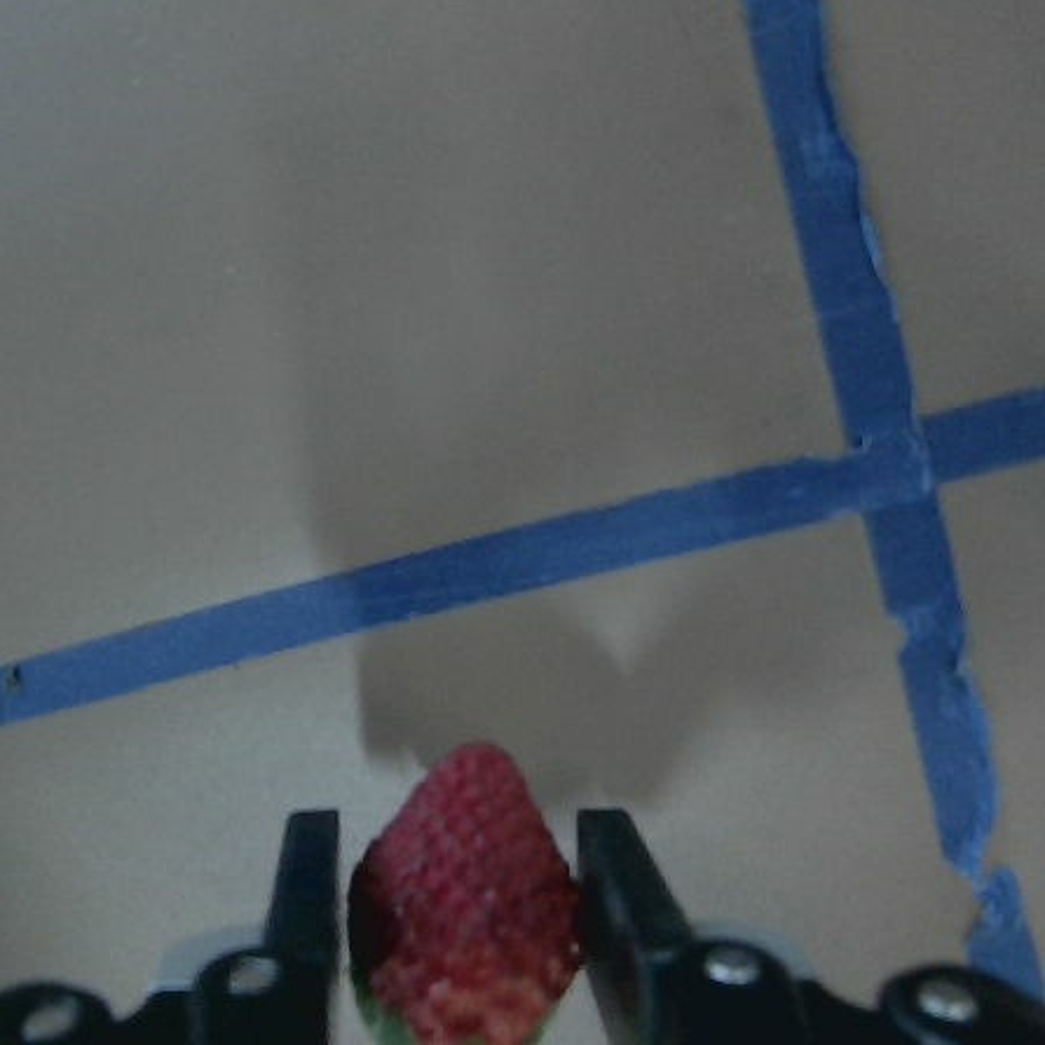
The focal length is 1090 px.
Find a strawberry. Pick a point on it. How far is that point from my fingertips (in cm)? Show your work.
Where the fingertips would meet: at (458, 878), depth: about 16.0 cm
Strawberry: at (462, 893), depth: about 13.5 cm
Forward = object depth - fingertip depth = 13.5 - 16.0 = -2.5 cm
Right of the fingertips: about -0.1 cm
Down from the fingertips: about -0.7 cm
Distance = sqrt(forward^2 + right^2 + down^2) = sqrt((-2.5)^2 + (-0.1)^2 + (-0.7)^2) = 2.6 cm
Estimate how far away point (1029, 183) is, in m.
0.14
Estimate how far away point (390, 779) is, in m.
0.17
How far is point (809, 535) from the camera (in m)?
0.15
